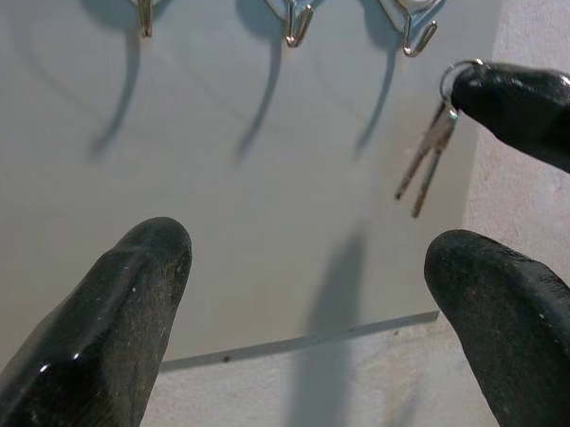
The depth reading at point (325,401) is 0.259 metres.
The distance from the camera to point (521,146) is 0.157 metres.
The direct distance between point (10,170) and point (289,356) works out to 0.175 metres.
